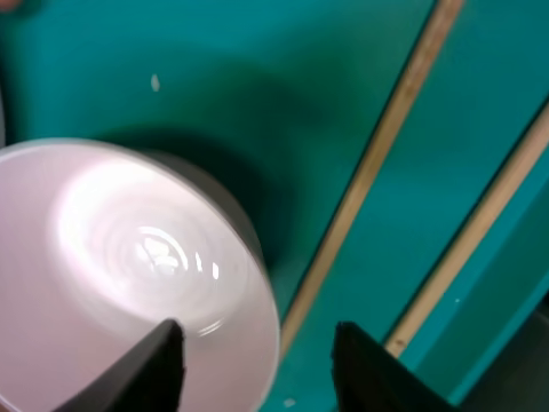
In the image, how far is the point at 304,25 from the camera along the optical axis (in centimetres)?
12.9

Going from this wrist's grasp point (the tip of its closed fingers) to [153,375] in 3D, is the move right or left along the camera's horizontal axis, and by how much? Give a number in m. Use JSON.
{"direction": "left", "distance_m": 0.018}

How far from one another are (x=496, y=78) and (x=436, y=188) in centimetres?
4.3

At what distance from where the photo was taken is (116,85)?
0.139 m

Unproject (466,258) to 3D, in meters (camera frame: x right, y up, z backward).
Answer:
(0.077, -0.021, -0.152)

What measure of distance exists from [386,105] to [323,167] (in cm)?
3.2

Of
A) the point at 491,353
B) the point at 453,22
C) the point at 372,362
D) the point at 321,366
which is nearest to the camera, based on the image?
the point at 372,362

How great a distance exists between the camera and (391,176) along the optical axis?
14.4 centimetres

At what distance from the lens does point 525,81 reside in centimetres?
13.0

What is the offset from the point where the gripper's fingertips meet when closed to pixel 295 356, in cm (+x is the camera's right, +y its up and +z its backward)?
(1.4, -3.6, -7.9)

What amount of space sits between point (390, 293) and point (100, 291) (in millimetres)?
128

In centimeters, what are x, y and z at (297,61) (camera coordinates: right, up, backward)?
(0.8, 5.2, -13.3)

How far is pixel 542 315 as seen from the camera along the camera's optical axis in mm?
138

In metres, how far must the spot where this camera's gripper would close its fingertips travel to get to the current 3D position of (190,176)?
0.069

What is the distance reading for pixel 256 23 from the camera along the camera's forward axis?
130 millimetres

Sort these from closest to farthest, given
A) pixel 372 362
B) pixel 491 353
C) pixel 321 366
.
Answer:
1. pixel 372 362
2. pixel 491 353
3. pixel 321 366

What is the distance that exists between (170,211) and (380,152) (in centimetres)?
8.5

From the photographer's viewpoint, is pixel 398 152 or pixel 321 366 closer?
pixel 398 152

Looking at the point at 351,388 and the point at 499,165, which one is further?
the point at 499,165

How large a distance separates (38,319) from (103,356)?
0.032 metres

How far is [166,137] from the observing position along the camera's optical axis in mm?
145

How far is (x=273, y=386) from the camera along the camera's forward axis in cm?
18.1

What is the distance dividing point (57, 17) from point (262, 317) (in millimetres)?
137

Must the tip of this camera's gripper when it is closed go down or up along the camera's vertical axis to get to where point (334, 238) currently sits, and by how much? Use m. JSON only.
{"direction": "up", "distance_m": 0.021}

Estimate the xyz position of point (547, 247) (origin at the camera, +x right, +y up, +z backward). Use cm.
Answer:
(9.7, -1.5, -13.6)

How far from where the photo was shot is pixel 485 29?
12.6cm

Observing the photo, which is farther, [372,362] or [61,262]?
[61,262]
